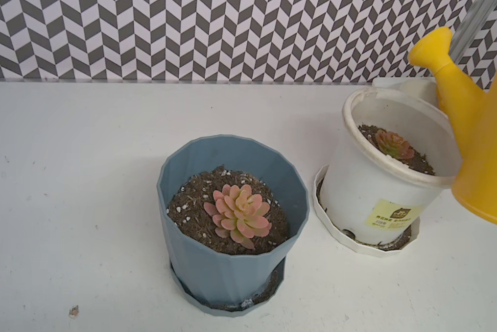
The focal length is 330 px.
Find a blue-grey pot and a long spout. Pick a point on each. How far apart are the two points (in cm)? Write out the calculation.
Blue-grey pot: at (222, 278), depth ≈ 30.5 cm
Long spout: at (460, 94), depth ≈ 31.3 cm
Offset across the image ≈ 27.8 cm
Depth offset = 31.3 - 30.5 = 0.8 cm
Distance = √(offset across the image² + depth offset²) = √(27.8² + 0.8²) = 27.8 cm
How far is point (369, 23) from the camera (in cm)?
69.0
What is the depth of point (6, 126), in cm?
46.5
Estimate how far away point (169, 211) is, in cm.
32.9
